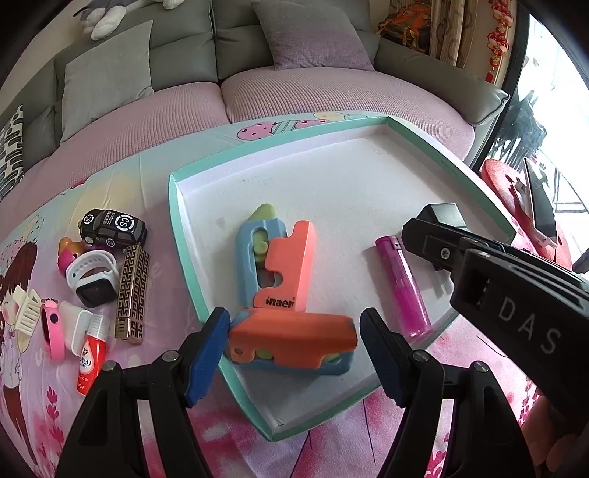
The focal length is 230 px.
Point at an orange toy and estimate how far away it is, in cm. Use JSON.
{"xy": [289, 257], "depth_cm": 14.9}
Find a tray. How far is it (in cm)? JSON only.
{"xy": [360, 176], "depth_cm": 22.2}
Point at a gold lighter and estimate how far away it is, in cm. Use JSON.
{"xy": [136, 266], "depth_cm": 15.0}
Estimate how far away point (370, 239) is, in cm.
18.1
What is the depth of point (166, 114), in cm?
37.3
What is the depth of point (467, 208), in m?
0.205
